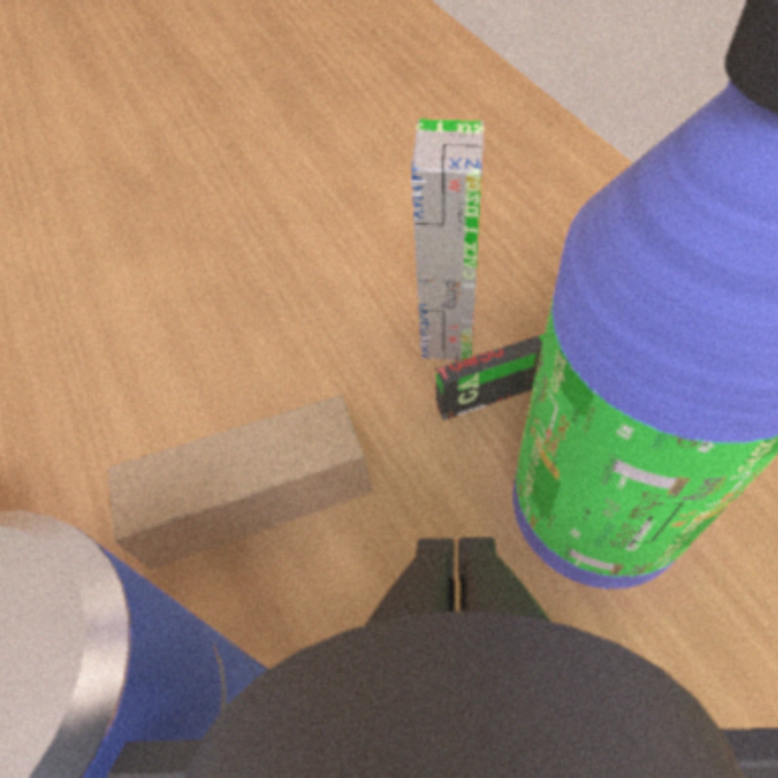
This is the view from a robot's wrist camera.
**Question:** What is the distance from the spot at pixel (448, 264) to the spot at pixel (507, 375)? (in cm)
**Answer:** 5 centimetres

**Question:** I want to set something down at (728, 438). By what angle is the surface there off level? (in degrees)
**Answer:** 89 deg

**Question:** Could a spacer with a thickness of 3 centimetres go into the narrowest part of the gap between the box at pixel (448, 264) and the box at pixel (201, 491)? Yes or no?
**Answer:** yes

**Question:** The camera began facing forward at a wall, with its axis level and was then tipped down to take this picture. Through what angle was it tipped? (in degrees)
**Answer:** 56 deg

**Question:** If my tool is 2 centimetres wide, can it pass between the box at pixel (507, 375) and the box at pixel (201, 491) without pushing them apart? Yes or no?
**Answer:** yes

